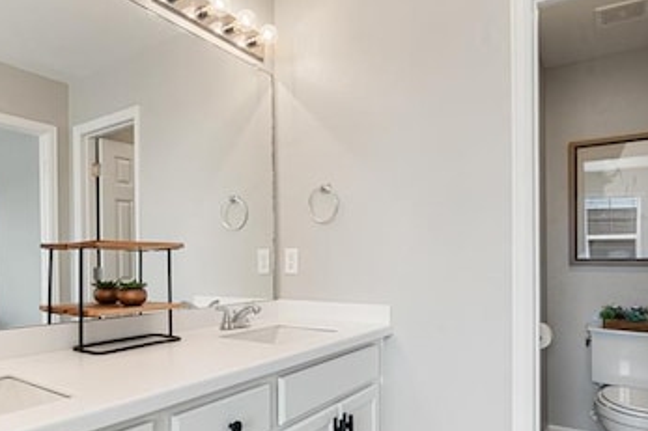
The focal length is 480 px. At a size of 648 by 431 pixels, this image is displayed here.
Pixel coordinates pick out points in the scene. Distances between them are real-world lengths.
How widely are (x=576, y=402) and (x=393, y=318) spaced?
1887mm

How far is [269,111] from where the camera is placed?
231cm

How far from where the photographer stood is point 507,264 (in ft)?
5.62

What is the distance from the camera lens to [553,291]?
321 cm

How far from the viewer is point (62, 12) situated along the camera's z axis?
58.7 inches

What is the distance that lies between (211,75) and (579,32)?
2036 millimetres

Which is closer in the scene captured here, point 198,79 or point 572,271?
point 198,79

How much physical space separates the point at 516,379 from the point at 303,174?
1.19m

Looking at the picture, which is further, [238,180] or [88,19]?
[238,180]

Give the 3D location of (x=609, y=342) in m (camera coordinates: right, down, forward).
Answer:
(1.60, 0.74, 2.83)

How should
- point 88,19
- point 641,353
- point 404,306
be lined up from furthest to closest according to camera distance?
1. point 641,353
2. point 404,306
3. point 88,19

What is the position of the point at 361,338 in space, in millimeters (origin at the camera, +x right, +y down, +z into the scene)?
(127, 452, 1719)

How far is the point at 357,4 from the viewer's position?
7.06 feet

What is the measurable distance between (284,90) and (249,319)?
108 centimetres

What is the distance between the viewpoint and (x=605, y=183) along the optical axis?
3128mm

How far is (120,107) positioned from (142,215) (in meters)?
0.38

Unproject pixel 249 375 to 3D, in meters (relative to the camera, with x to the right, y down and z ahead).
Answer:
(-0.20, 0.42, 1.19)

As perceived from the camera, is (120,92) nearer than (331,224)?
Yes

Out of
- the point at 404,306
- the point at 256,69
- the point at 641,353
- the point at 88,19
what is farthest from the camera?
the point at 641,353

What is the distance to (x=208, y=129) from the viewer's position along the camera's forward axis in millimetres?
2036

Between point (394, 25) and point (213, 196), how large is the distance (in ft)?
3.26

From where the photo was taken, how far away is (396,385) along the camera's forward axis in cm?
188

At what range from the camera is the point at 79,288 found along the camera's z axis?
1.42m
